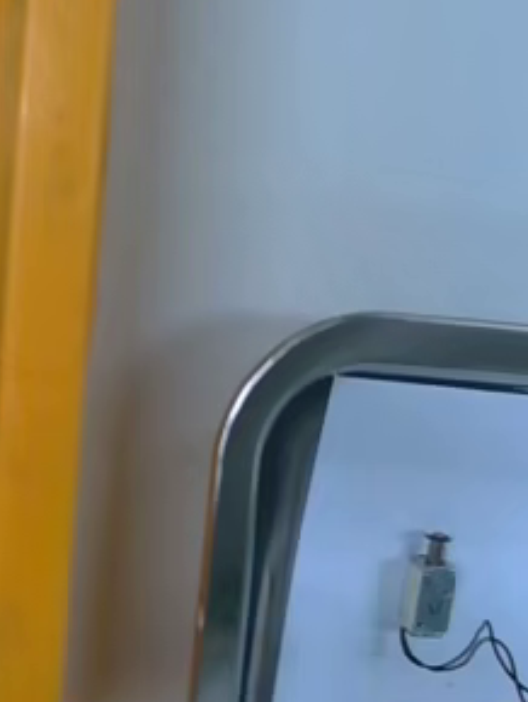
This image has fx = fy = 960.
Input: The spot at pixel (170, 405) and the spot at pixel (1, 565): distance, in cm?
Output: 8.2 centimeters
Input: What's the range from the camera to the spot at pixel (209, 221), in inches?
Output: 10.0 inches
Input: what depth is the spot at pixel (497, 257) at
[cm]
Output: 27.0 centimeters
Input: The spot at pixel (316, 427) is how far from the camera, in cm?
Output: 25.6 centimeters
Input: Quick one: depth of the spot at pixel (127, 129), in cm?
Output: 24.7 centimeters
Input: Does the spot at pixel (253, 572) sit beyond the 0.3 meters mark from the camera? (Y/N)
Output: N
